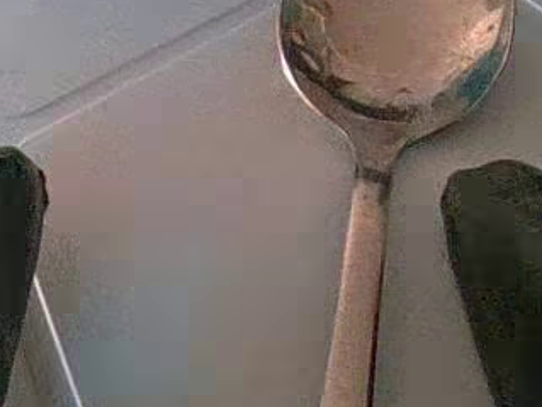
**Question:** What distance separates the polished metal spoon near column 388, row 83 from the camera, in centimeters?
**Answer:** That's 11.7 centimeters.

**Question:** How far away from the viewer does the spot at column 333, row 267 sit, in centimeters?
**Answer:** Around 10.7 centimeters.

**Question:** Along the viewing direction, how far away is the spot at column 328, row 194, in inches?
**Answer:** The spot at column 328, row 194 sits about 4.5 inches away.

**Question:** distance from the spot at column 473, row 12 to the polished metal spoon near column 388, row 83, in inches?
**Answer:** Roughly 0.8 inches in a straight line.

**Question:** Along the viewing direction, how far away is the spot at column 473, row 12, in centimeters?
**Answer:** It's about 12.2 centimeters away.

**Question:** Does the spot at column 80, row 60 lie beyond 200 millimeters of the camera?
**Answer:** No.

